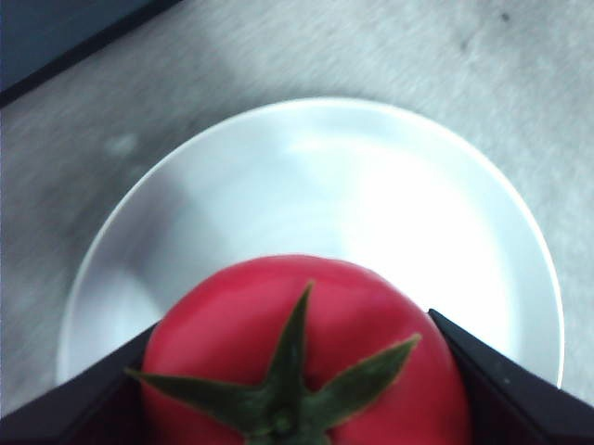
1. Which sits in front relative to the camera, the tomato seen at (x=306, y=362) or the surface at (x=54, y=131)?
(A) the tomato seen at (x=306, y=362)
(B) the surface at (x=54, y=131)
A
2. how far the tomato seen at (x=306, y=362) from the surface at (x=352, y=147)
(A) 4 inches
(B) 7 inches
A
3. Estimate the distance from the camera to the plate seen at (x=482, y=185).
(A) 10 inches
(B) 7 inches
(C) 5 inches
B
